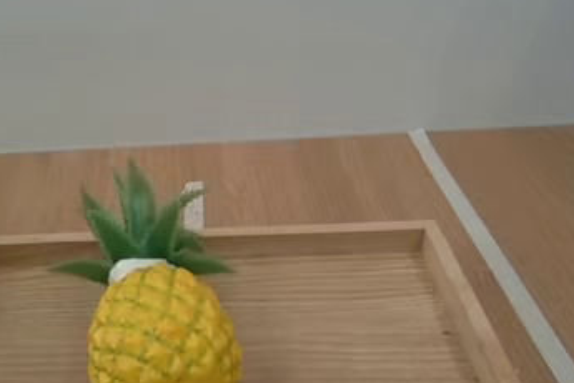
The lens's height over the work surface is 9 in.
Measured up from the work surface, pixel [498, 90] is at 1 in.
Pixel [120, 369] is 2 in above the work surface.
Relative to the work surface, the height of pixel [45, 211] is 0 in.
